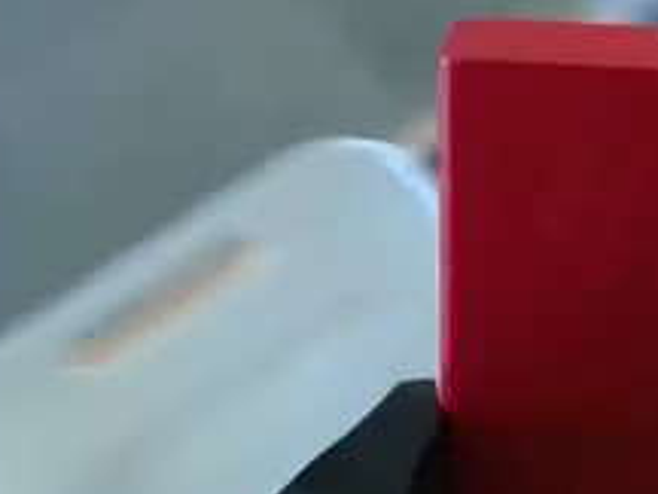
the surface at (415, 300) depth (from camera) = 12.4 inches
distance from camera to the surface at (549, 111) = 3.1 inches
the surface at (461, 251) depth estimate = 3.4 inches
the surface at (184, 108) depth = 60.7 inches
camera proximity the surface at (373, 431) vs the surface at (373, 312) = the surface at (373, 431)
